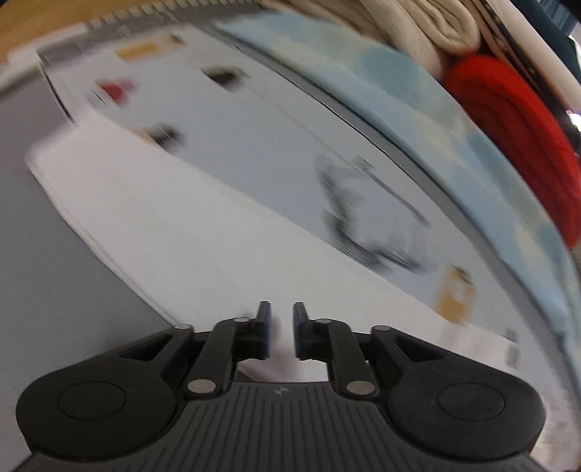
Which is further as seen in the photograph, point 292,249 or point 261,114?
point 261,114

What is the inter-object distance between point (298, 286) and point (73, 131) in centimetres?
30.8

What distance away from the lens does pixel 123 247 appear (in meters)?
0.196

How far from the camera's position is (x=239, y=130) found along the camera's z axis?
0.973ft

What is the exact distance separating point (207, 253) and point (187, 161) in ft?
0.344

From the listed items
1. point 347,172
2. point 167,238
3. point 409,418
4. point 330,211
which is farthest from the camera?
point 347,172

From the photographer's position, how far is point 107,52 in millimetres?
304

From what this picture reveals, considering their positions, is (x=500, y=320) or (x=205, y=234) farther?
(x=500, y=320)

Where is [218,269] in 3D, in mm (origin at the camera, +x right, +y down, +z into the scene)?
(-52, 22, 216)

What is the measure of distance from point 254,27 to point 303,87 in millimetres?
243

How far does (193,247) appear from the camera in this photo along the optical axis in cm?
21.7

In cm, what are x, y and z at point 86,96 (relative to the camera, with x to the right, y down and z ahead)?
(-26.4, -19.7, 25.0)

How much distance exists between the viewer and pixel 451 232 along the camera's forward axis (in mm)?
345

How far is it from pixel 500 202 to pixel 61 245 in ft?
2.244

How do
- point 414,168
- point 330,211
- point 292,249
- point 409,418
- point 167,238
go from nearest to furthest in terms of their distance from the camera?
point 409,418
point 167,238
point 292,249
point 330,211
point 414,168

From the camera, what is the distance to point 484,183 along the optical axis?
422mm

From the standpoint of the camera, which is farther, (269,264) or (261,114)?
(261,114)

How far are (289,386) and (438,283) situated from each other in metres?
0.298

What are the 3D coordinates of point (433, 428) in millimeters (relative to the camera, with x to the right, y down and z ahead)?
(32, 40, 41)

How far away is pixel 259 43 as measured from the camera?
0.421 meters

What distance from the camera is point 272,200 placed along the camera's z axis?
26.5cm

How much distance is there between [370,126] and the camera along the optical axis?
40.2 cm

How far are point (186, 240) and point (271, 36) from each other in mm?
488
